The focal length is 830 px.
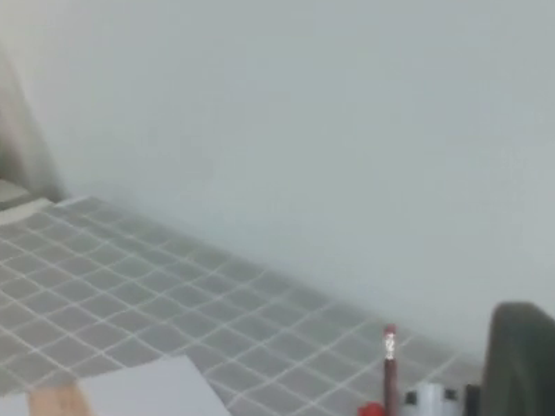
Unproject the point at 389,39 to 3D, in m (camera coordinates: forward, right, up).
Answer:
(0.709, 0.094, 0.142)

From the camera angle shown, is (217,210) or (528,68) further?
(217,210)

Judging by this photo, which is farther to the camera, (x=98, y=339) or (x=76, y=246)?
(x=76, y=246)

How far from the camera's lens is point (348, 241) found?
81.5cm

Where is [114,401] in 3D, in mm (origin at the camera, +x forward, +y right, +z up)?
(689, -135, -161)

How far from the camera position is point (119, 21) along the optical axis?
36.24 inches

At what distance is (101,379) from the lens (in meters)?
0.720

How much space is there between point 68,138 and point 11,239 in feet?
0.496

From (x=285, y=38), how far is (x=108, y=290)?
12.73 inches

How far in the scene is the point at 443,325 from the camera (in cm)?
77.4

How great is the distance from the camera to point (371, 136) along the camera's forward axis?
2.471ft

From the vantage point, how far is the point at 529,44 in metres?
0.634

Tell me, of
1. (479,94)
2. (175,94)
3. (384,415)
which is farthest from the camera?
(175,94)

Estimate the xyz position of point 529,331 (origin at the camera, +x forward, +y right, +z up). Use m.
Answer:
(0.106, 0.031, -0.015)

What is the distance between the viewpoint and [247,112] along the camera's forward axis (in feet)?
2.764

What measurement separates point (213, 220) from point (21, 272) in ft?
0.720

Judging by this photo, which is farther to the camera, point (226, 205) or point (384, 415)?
point (226, 205)

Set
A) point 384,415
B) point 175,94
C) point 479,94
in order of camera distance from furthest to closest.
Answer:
1. point 175,94
2. point 479,94
3. point 384,415

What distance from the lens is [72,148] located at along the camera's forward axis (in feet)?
3.481

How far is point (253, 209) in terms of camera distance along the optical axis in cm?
88.5

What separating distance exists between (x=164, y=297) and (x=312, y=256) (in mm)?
158

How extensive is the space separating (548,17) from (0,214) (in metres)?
0.729

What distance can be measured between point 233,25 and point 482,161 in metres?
0.281
